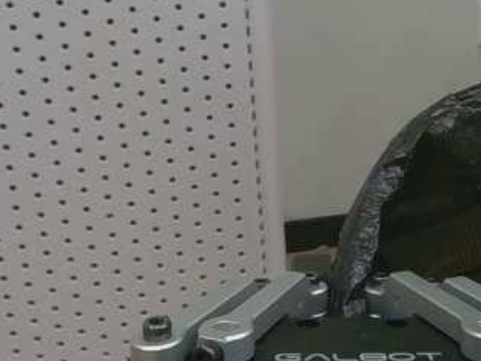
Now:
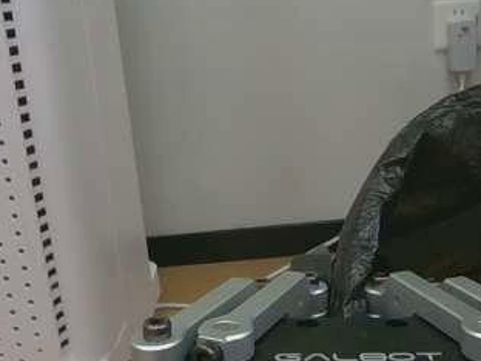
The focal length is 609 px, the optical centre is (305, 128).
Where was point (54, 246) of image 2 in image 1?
[265, 233]
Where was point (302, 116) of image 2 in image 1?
[356, 109]
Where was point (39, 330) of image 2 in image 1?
hidden
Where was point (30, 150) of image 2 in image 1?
[250, 136]
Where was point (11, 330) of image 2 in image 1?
hidden
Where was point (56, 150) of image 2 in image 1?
[271, 136]
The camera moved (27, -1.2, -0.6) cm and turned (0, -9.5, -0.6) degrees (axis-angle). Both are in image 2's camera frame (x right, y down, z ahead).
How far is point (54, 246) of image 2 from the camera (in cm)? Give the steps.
Same point in image 1: (265, 233)
Lens distortion: small
Corrected for the turn = (265, 233) rotated by (0, 9.5, 0.6) degrees = (365, 233)
Shift in x = 365 - 54 = 311 px
Pixels from centre = 365 - 305 = 60 px
Depth = (focal length * move right - pixels from centre * move ahead) / shift = (609 * 27 - 60 * (-0.6)) / 311 = (16443 - (-36)) / 311 = 16479 / 311 = 53.0 cm
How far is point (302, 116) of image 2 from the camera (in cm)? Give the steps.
Same point in image 1: (356, 109)
Lens distortion: small
Corrected for the turn = (356, 109) rotated by (0, 9.5, 0.6) degrees = (460, 110)
Shift in x = 460 - 302 = 158 px
Pixels from centre = 460 - 305 = 155 px
Depth = (focal length * move right - pixels from centre * move ahead) / shift = (609 * 27 - 155 * (-0.6)) / 158 = (16443 - (-93)) / 158 = 16536 / 158 = 104.7 cm
